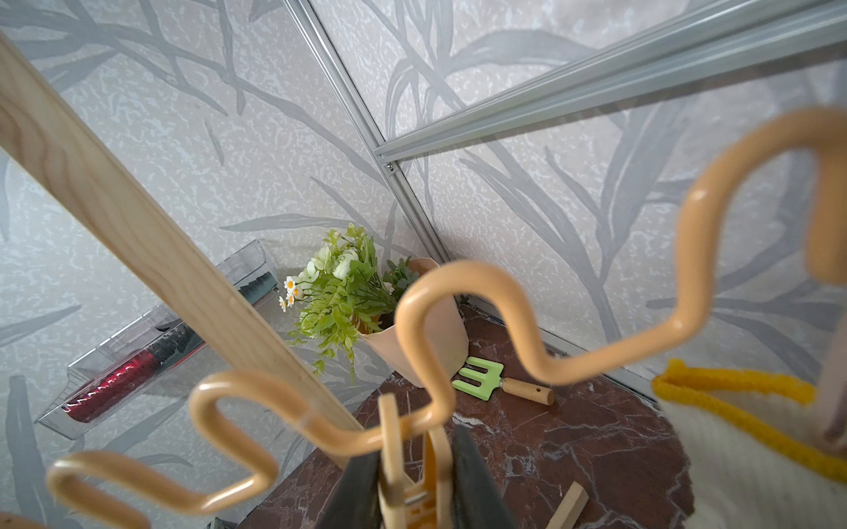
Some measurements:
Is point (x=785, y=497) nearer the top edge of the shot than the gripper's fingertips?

no

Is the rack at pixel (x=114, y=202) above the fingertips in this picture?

yes

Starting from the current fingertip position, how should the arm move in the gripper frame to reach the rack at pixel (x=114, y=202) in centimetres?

left: 12, up: 6 and forward: 5

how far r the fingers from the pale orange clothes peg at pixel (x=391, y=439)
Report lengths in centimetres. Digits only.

2

